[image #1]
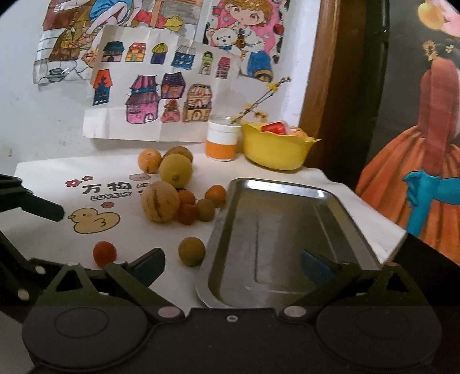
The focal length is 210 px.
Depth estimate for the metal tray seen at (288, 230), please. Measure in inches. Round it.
11
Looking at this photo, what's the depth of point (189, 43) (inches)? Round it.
16
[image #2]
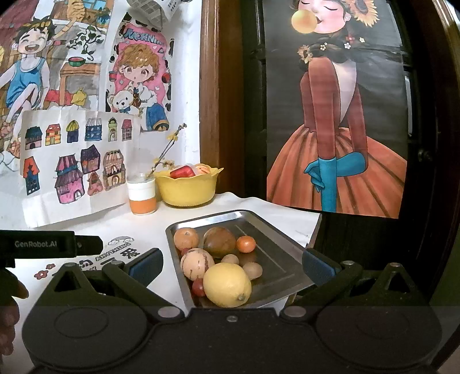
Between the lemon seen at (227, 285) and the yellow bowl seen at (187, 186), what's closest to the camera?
lemon
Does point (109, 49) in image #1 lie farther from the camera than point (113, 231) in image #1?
Yep.
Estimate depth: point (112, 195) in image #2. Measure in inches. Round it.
20
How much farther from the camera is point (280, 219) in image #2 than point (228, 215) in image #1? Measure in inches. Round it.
10
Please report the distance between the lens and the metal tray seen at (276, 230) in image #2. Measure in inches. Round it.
16
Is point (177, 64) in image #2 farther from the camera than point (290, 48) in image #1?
Yep.
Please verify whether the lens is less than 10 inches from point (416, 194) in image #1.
Nope.
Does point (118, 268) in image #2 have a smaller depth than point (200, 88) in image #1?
Yep.
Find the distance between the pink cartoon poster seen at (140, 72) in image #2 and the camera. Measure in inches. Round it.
21
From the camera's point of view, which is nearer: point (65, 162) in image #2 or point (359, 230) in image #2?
point (65, 162) in image #2
